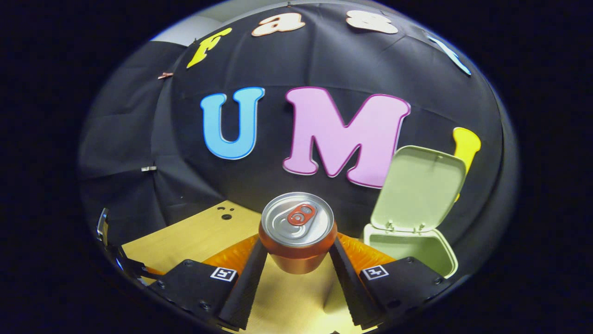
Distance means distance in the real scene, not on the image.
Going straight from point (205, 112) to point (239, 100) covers 17 centimetres.
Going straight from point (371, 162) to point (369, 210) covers 20 centimetres.
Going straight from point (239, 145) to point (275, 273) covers 52 centimetres.
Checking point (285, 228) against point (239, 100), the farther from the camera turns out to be point (239, 100).
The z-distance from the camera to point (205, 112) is 47 centimetres.
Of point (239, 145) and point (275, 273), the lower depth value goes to point (275, 273).
